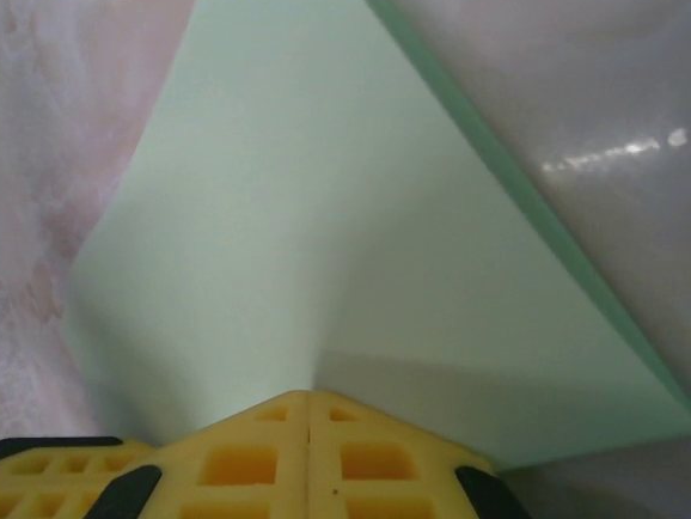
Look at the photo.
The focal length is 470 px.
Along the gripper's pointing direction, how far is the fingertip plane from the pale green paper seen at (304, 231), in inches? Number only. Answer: 0.3
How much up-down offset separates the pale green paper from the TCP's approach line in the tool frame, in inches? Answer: 1.4 up
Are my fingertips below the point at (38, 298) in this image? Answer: yes
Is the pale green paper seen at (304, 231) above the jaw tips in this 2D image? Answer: yes
